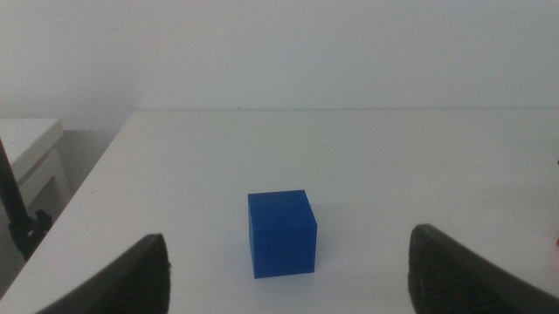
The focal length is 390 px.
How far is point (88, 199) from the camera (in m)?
0.432
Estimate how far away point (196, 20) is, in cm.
57.0
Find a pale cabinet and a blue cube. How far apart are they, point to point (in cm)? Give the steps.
Pale cabinet: at (26, 166), depth: about 51.8 cm
Blue cube: at (281, 230), depth: about 30.6 cm
Offset across the image: about 33.4 cm
Depth offset = 51.8 - 30.6 = 21.2 cm
Total distance = sqrt(offset across the image^2 + depth offset^2) = sqrt(33.4^2 + 21.2^2) = 39.6 cm
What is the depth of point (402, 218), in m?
0.401
